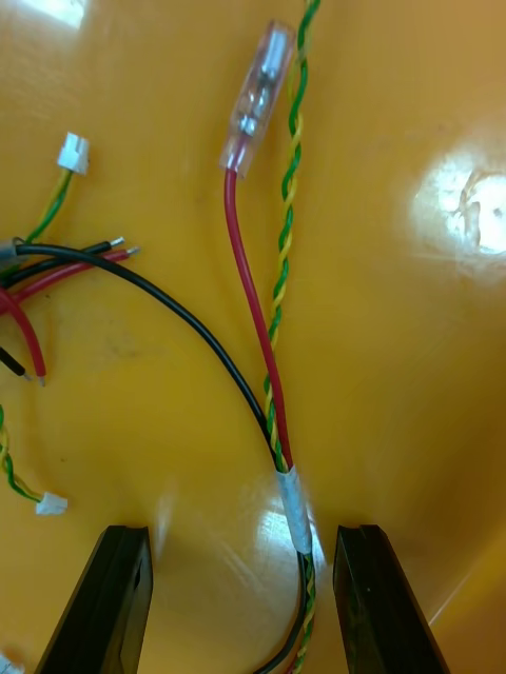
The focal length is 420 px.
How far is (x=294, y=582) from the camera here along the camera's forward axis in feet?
0.362

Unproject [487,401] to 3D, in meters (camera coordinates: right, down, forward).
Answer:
(0.055, 0.015, 0.094)

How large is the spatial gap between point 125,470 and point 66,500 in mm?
17

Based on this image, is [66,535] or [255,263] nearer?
[255,263]

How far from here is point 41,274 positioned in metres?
0.081

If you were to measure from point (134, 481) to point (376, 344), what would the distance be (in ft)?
0.211

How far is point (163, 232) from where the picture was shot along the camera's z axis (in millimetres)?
80

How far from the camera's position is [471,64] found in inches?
2.82

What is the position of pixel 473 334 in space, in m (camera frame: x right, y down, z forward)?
(0.049, -0.001, 0.088)

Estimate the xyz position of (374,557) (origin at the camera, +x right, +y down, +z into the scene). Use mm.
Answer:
(28, 48, 90)

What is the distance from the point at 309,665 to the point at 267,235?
12.4 cm

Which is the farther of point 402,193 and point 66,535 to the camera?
point 66,535

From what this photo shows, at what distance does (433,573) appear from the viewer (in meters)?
0.110

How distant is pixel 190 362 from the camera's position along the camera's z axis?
0.089 meters

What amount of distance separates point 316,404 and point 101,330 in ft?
0.161

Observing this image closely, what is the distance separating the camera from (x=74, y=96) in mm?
72

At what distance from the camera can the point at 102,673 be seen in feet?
0.219

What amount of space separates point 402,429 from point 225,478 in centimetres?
4.3

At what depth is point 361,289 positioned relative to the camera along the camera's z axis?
8.4 cm

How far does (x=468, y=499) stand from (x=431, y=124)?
0.285ft
